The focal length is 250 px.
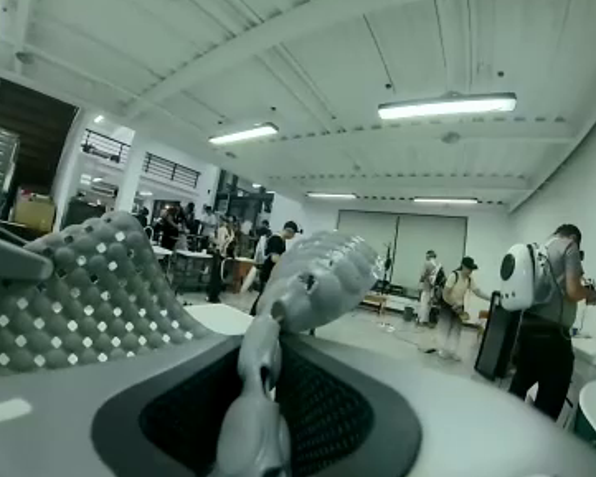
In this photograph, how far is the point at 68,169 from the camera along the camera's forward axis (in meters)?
2.576

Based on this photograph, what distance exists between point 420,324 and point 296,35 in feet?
18.549

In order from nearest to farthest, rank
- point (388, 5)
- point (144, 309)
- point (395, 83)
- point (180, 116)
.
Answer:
point (144, 309) → point (388, 5) → point (395, 83) → point (180, 116)

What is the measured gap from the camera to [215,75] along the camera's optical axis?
2165 mm

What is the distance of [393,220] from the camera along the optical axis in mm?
5586

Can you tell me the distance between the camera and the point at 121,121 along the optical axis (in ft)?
9.509

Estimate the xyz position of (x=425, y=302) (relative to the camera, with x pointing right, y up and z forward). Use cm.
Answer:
(266.7, -136.9, 498.9)

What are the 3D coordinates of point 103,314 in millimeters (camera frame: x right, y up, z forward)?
(-224, -95, 236)

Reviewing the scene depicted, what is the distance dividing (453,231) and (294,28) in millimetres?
5099

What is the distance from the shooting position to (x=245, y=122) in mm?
3210

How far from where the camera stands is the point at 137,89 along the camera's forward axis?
7.866 ft

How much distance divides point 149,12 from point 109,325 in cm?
234.5

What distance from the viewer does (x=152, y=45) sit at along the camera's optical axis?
5.459ft

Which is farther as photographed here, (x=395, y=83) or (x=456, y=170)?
(x=456, y=170)

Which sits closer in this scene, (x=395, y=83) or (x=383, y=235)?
(x=395, y=83)

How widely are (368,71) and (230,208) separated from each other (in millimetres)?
4025

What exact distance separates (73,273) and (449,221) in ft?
19.580

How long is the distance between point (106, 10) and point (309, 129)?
8.823ft

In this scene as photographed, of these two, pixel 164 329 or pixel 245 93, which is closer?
pixel 164 329

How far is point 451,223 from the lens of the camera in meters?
5.004

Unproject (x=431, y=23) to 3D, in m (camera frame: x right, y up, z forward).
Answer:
(0.989, 1.452, 1.282)

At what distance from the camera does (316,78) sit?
213.2 centimetres

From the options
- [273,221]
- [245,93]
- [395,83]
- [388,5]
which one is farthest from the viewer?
[273,221]
